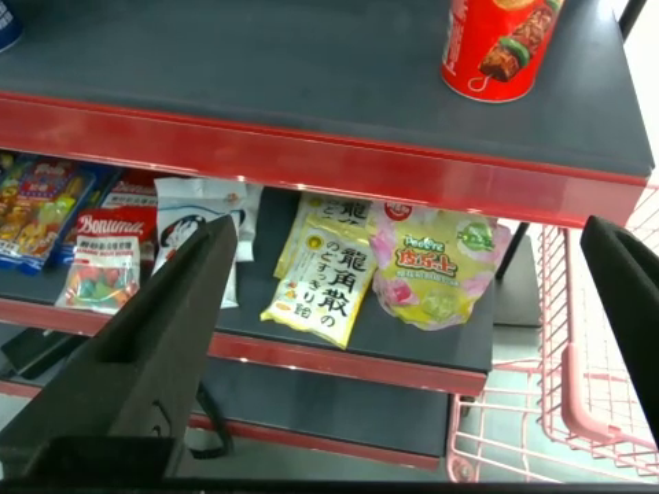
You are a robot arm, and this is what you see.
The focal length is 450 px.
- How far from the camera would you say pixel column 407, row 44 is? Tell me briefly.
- Roughly 13.2 inches from the viewpoint.
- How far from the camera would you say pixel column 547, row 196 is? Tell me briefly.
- Roughly 11.0 inches from the viewpoint.
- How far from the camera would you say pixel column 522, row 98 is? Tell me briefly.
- Roughly 11.6 inches from the viewpoint.
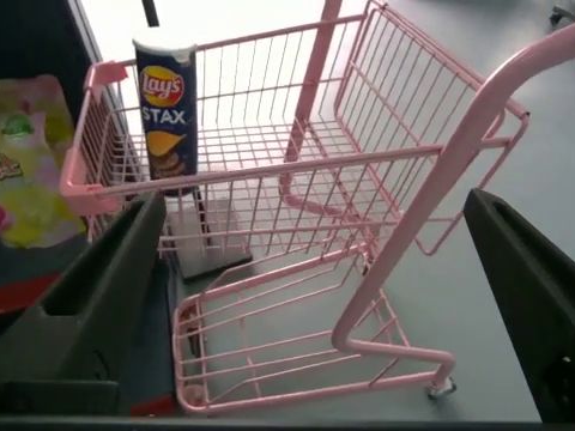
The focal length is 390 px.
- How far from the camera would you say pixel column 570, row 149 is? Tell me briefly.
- Roughly 68.4 inches from the viewpoint.
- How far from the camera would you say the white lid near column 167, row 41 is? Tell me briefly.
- Roughly 16.3 inches from the viewpoint.
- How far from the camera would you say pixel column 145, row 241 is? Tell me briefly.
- Roughly 4.2 inches from the viewpoint.
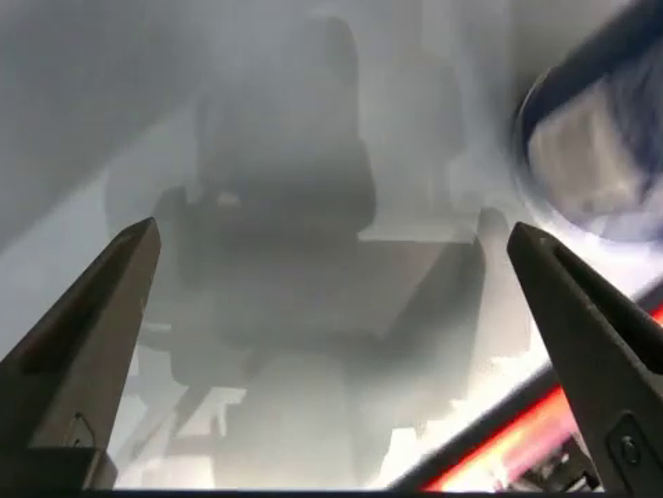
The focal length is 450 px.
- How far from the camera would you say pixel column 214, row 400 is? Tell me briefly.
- Roughly 5.5 inches from the viewpoint.
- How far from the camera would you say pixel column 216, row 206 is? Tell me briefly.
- Roughly 5.6 inches from the viewpoint.
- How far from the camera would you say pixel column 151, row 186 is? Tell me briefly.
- Roughly 5.7 inches from the viewpoint.
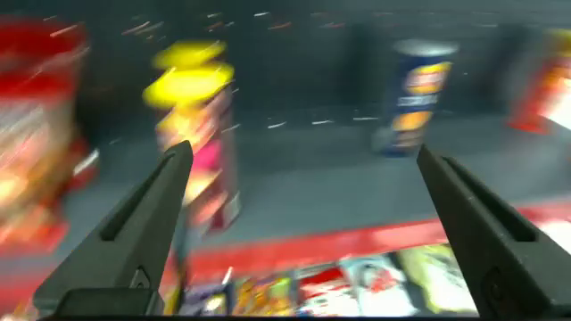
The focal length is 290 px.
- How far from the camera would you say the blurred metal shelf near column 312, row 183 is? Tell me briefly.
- Roughly 19.3 inches from the viewpoint.
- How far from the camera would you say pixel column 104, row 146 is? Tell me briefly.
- Roughly 21.8 inches from the viewpoint.
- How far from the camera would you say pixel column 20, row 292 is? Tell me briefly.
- Roughly 13.4 inches from the viewpoint.
